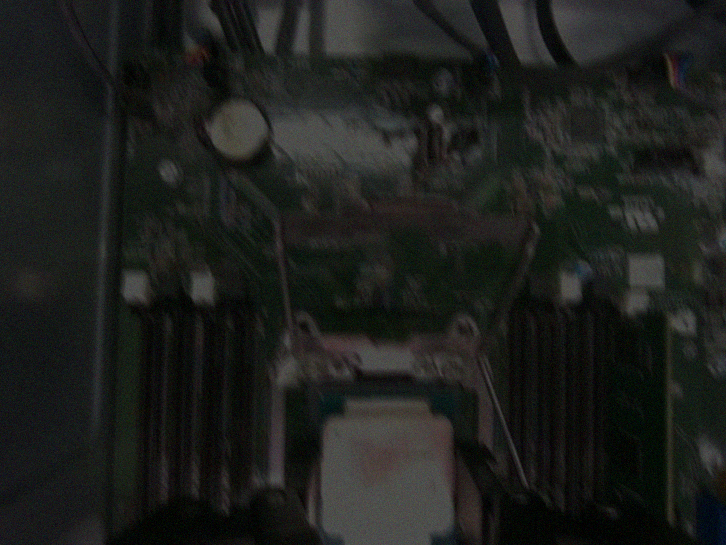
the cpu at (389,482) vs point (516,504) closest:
point (516,504)
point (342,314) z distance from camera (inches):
6.4
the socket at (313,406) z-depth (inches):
6.1
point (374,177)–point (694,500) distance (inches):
6.3
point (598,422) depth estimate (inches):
6.3
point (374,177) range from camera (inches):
6.5
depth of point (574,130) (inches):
6.7
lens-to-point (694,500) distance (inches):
6.5
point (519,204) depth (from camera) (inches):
6.5
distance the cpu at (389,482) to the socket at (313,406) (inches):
1.4
